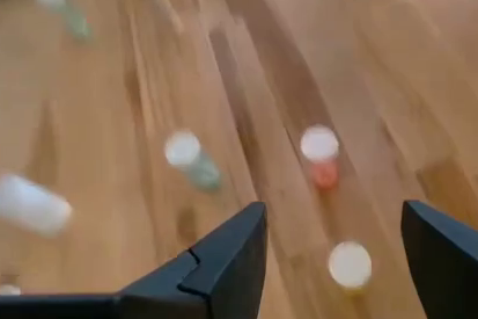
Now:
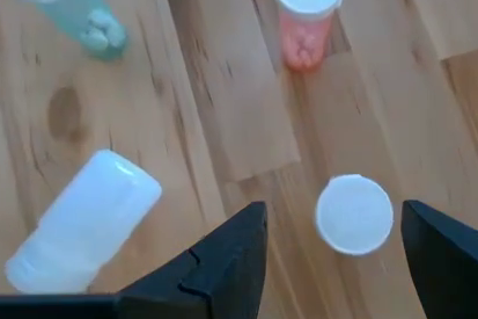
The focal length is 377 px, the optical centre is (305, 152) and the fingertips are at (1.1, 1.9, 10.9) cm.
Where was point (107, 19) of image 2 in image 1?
[211, 168]
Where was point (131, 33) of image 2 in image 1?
[223, 175]
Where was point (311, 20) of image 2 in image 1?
[330, 158]
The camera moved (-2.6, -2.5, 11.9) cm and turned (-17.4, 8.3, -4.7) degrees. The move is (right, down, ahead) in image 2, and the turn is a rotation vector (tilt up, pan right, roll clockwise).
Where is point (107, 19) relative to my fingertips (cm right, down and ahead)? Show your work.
Match in image 1: (211, 168)
Lens distortion: too large to triangulate
Estimated depth: about 18.4 cm
Right of the camera: about -9.8 cm
Down from the camera: about -6.6 cm
Offset = (right, down, depth) - fingertips = (-9.8, -6.6, 18.4) - (1.1, 1.9, 10.9) = (-10.9, -8.5, 7.5) cm
Between the fingers? no
